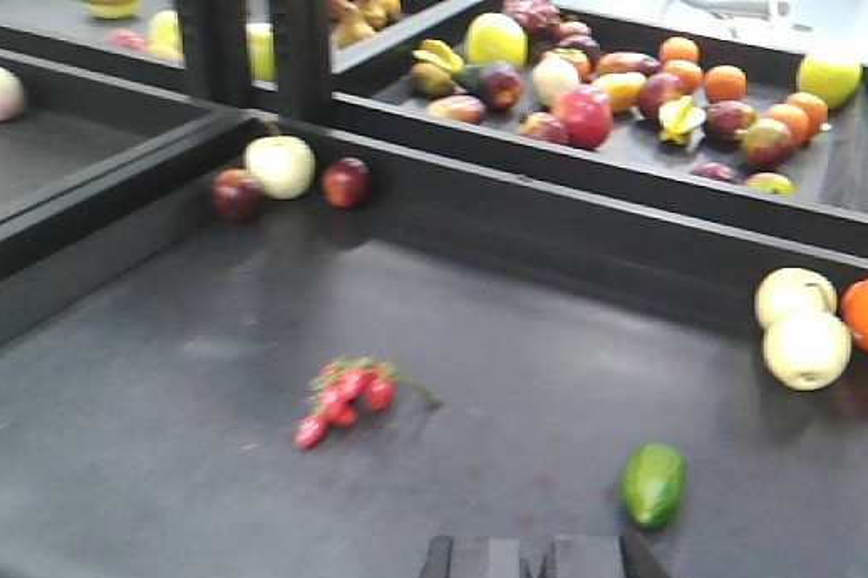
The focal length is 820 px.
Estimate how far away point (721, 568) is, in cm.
64.9
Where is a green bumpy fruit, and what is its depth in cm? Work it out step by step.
Location: (654, 478)
Endpoints: (622, 485), (682, 485)
Size in pixels = 682 - 622 = 60 px
Actual size ≈ 4.8 cm
Depth = focal length × actual size / size in pixels = 820 × 4.8 / 60 = 65.6 cm
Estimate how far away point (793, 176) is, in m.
1.29
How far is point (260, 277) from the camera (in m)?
0.93
